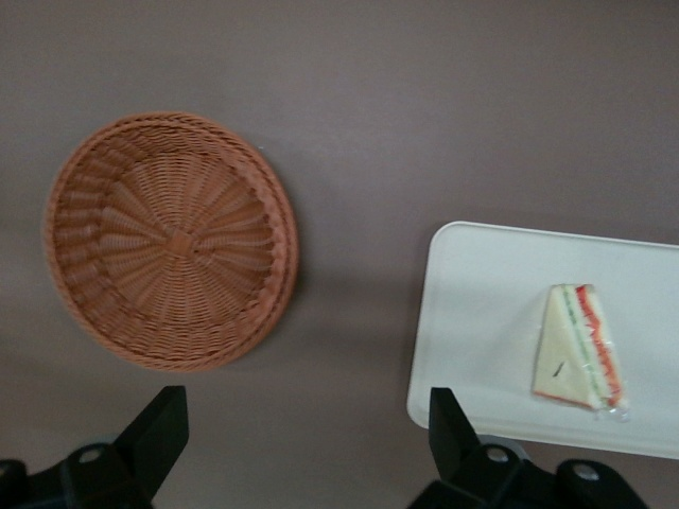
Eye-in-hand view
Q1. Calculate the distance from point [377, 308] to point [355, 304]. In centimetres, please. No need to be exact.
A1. 3 centimetres

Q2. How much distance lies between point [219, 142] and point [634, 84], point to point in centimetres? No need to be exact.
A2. 46 centimetres

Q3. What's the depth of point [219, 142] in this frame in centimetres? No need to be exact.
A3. 44 centimetres

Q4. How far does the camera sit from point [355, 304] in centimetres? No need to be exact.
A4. 51 centimetres

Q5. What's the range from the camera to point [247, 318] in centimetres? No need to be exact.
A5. 49 centimetres

